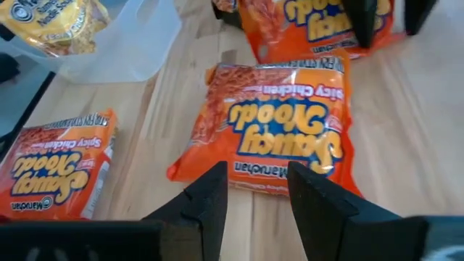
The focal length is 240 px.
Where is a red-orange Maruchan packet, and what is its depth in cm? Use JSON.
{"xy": [274, 118], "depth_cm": 17.1}
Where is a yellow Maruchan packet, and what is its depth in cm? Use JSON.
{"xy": [56, 25], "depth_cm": 31.4}
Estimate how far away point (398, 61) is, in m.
0.204
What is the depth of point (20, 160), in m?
0.240
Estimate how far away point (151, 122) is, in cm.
26.6
